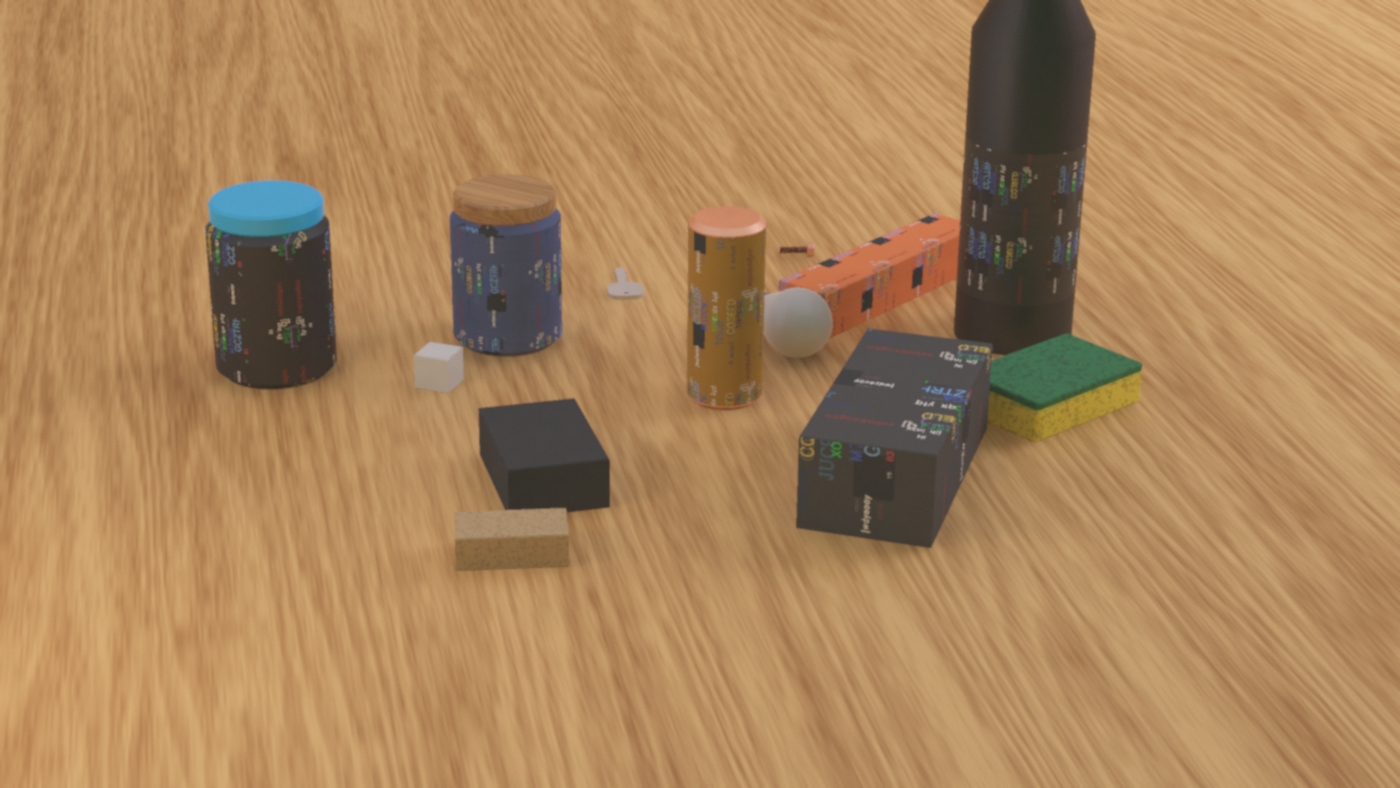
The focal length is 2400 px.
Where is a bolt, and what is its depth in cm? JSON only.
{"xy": [799, 249], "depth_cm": 193.4}
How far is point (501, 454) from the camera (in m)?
1.513
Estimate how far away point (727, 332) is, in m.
1.634
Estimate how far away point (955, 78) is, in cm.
240.1
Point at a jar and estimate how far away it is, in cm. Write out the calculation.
Position in the image: (271, 284)
Opposite edges: (264, 181), (276, 388)
Apparent span = √((276 - 264)² + (388 - 181)²) = 207 px
Actual span ≈ 14.5 cm
Distance = focal length × actual span / apparent span = 2400 × 14.5 / 207 = 168.1 cm
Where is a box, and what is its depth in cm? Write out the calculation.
Position in the image: (883, 271)
Opposite edges: (864, 243), (892, 308)
Apparent span = √((892 - 864)² + (308 - 243)²) = 71 px
Actual span ≈ 5.7 cm
Distance = focal length × actual span / apparent span = 2400 × 5.7 / 71 = 192.7 cm
